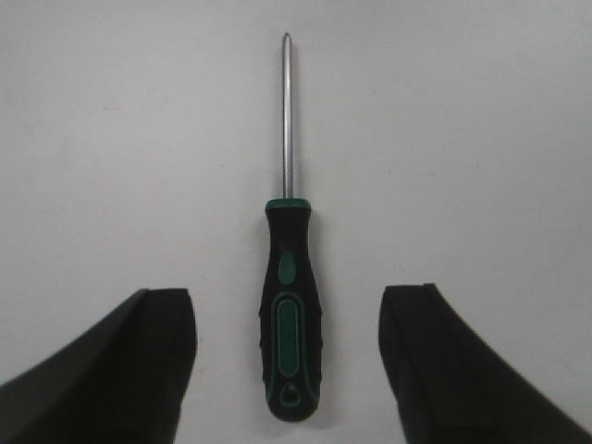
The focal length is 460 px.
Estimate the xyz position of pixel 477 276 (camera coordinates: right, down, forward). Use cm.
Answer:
(10.2, 4.0, 24.5)

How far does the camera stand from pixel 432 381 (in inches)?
3.09

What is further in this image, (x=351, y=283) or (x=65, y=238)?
(x=65, y=238)

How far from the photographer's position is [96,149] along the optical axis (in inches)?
11.09

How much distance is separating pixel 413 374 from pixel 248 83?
22.3 centimetres

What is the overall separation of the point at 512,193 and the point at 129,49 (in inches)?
9.53

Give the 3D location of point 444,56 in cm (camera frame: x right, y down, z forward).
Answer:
(9.1, -8.3, 26.5)

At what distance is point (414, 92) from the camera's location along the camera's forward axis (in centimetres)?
26.4

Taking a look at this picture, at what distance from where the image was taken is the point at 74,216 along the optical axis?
10.90 inches

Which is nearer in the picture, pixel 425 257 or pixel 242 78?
pixel 425 257

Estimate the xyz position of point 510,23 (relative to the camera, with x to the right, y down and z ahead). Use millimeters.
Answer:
(128, -102, 264)

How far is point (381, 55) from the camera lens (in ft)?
0.89

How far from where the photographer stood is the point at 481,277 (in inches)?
9.65

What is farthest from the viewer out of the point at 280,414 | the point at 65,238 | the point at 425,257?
the point at 65,238

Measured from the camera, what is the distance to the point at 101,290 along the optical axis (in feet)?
0.88

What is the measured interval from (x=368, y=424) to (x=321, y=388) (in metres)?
0.03

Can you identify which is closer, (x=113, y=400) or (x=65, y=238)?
(x=113, y=400)

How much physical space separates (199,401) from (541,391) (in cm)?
18.2

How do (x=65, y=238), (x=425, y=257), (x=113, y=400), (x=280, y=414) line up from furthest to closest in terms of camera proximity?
(x=65, y=238), (x=425, y=257), (x=280, y=414), (x=113, y=400)

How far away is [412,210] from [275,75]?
0.371 feet

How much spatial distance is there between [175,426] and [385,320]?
5.2cm

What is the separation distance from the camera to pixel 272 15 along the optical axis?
281 millimetres

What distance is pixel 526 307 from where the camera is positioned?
0.24 meters
